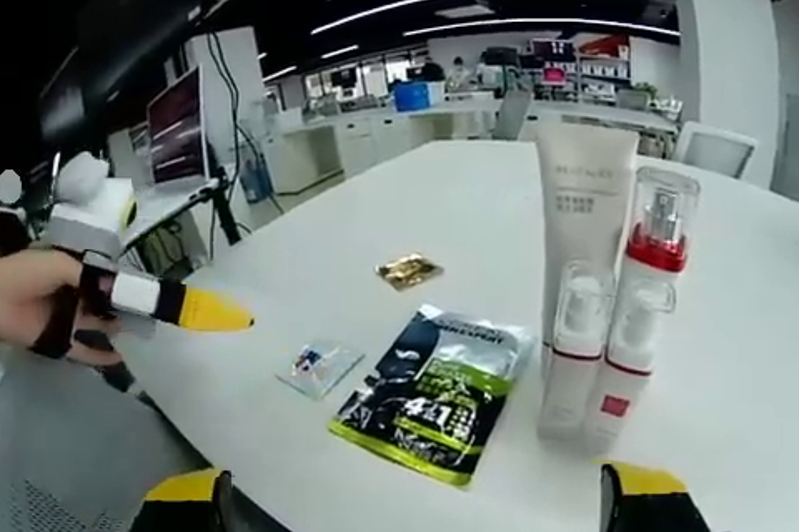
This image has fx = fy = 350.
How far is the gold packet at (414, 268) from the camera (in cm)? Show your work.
Actual size ≈ 6.4 cm
Opposite edges: (384, 279), (433, 263)
Size in the image = √((433 - 384)² + (279 - 263)²) = 52 px
Distance = focal length × actual size / size in the image = 350 × 6.4 / 52 = 43.1 cm
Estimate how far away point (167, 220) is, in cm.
49.1
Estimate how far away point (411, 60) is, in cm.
456.4
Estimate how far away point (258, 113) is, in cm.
303.6
